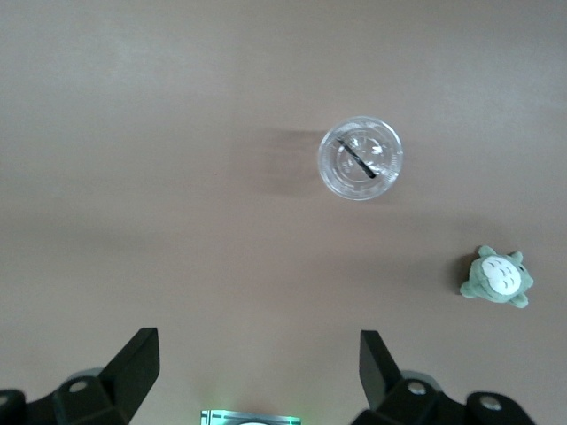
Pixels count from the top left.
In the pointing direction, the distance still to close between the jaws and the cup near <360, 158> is 25.5cm.
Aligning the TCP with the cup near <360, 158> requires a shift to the right.
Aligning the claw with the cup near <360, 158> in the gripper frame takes 10.1cm right and 9.6cm up.
